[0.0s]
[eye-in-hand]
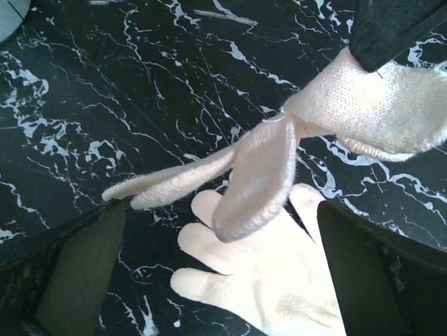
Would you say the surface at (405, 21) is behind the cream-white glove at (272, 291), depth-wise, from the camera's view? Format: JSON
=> {"answer": false}
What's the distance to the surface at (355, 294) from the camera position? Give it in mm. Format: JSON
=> {"answer_mm": 109}
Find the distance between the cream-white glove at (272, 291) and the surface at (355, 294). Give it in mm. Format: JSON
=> {"answer_mm": 180}
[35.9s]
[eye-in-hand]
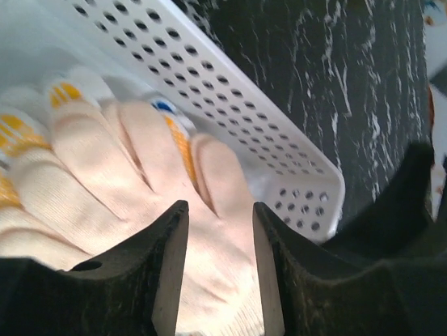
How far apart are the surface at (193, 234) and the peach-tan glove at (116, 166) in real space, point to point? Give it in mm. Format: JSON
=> {"answer_mm": 70}
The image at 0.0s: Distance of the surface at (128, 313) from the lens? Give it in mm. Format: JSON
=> {"answer_mm": 287}
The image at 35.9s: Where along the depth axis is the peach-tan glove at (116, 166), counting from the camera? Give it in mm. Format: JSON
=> {"answer_mm": 198}
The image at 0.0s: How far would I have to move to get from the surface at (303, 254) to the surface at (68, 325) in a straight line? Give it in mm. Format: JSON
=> {"answer_mm": 222}
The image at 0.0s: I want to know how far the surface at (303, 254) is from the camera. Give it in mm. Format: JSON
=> {"answer_mm": 283}
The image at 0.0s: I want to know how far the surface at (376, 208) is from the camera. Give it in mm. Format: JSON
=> {"answer_mm": 299}
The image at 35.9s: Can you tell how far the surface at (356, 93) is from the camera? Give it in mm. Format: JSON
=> {"answer_mm": 478}
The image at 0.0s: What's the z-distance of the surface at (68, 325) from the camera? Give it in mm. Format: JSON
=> {"answer_mm": 97}
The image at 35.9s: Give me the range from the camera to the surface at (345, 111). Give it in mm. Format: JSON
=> {"answer_mm": 457}
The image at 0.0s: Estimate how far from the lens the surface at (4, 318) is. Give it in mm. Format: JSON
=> {"answer_mm": 69}
